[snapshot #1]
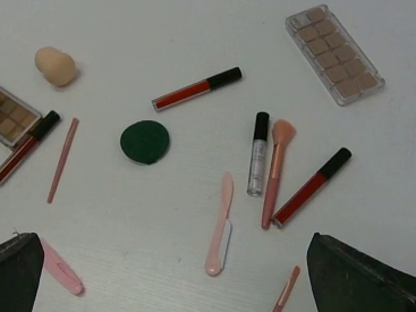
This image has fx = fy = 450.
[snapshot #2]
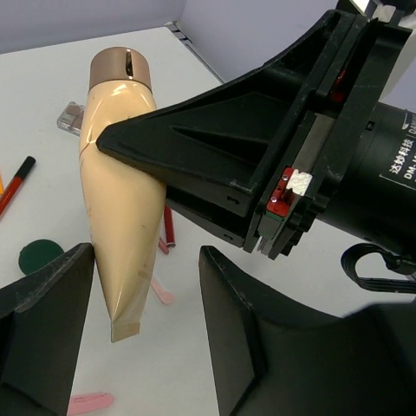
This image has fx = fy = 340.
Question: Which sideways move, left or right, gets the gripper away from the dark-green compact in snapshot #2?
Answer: right

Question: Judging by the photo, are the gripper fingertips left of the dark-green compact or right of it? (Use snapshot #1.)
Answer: right

